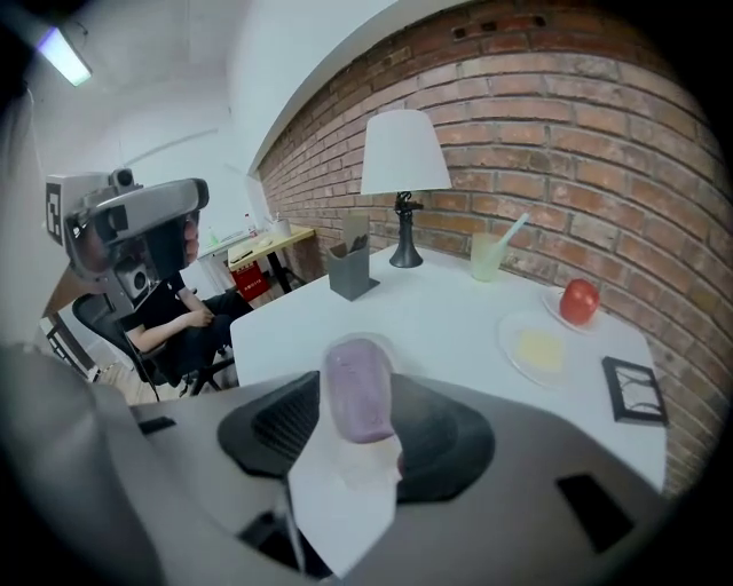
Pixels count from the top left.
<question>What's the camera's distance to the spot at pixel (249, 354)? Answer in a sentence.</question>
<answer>Looking through the camera, the spot at pixel (249, 354) is about 10.7 inches away.</answer>
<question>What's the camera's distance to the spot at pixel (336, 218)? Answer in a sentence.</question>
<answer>Looking through the camera, the spot at pixel (336, 218) is about 35.6 inches away.</answer>
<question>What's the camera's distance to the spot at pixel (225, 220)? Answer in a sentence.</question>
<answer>Looking through the camera, the spot at pixel (225, 220) is about 66.7 inches away.</answer>
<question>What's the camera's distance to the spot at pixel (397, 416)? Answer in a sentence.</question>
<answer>Looking through the camera, the spot at pixel (397, 416) is about 3.8 inches away.</answer>
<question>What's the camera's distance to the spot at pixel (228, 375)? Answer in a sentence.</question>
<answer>Looking through the camera, the spot at pixel (228, 375) is about 42.8 inches away.</answer>
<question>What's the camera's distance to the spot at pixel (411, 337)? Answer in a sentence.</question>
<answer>Looking through the camera, the spot at pixel (411, 337) is about 10.5 inches away.</answer>
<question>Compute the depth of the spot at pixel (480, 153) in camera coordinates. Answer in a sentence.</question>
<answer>The distance between the lens and the spot at pixel (480, 153) is 11.7 inches.</answer>
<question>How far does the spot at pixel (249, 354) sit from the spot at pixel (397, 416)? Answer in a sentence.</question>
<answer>The distance of the spot at pixel (397, 416) from the spot at pixel (249, 354) is about 11.3 inches.</answer>
